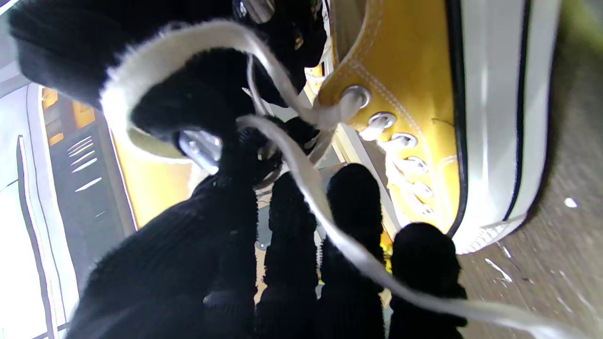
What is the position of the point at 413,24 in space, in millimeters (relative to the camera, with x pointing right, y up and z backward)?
(36, 47, -76)

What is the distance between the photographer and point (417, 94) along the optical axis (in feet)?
0.299

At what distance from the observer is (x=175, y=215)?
0.250ft

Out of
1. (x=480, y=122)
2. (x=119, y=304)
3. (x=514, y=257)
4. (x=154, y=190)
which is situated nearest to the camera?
(x=119, y=304)

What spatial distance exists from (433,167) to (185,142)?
10.7cm

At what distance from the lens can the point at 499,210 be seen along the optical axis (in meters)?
0.113

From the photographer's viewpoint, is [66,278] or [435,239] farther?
[66,278]

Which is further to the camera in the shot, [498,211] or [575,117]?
[498,211]

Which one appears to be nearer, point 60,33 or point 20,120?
point 60,33

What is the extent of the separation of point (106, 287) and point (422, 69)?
111mm

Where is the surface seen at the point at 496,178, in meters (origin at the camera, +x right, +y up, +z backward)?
(0.081, 0.002, -0.101)

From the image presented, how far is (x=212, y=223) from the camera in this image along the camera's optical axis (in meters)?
0.079

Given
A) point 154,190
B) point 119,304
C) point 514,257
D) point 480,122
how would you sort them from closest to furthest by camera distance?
point 119,304 → point 480,122 → point 514,257 → point 154,190

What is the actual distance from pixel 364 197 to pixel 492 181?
52mm

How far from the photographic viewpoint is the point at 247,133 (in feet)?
0.360

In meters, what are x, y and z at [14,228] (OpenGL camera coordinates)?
(-0.721, -0.117, -0.654)

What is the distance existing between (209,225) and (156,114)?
0.162ft

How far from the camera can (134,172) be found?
2.016ft

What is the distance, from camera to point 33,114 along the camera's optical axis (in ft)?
2.334

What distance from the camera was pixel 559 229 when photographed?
4.32 inches

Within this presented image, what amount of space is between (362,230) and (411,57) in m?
0.061

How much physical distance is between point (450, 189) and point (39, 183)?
913 mm

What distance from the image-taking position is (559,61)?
0.078m
